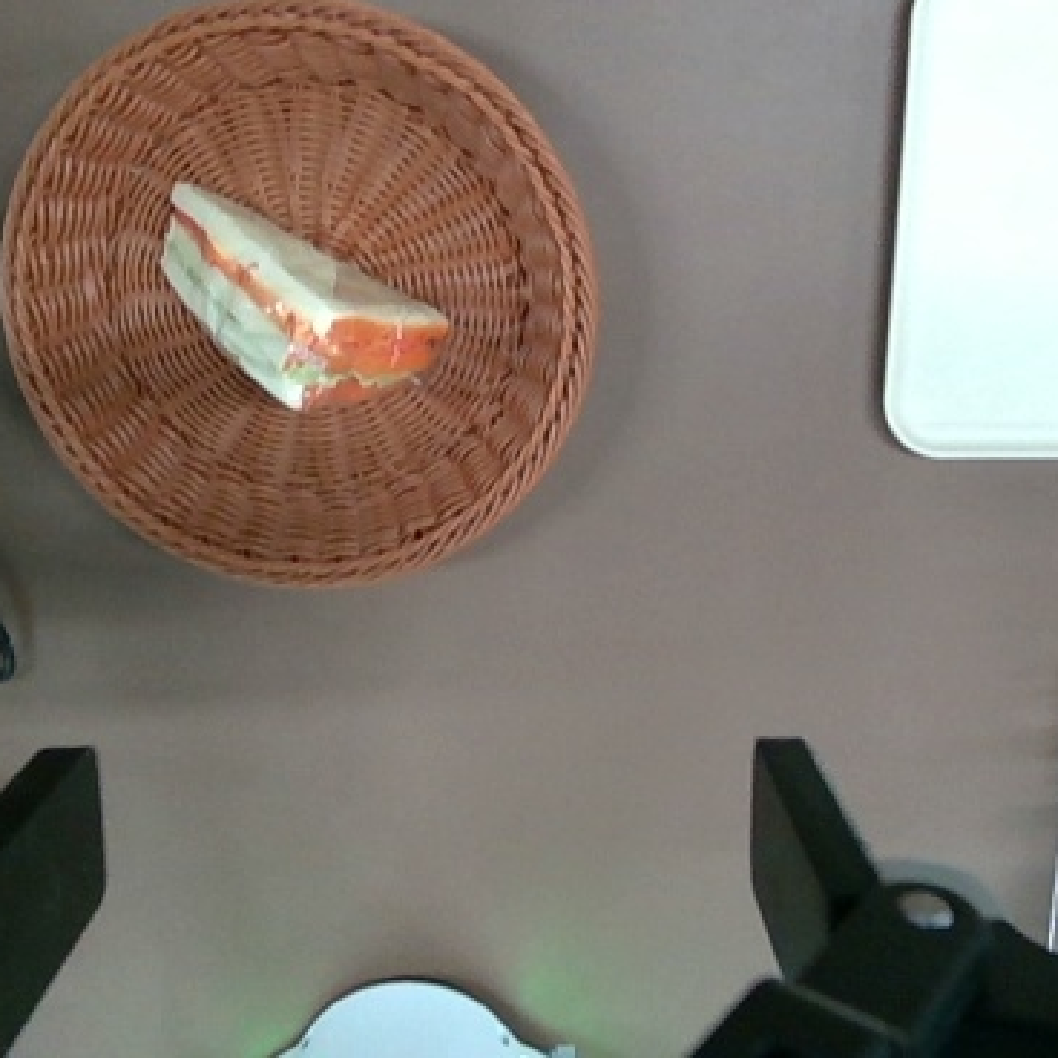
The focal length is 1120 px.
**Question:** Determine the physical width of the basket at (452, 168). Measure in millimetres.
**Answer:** 290 mm

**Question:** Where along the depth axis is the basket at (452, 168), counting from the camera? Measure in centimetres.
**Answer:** 57.4 cm

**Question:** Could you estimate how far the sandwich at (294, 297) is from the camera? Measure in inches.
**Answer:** 19.1 in

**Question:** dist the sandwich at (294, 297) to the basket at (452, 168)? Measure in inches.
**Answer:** 5.1 in

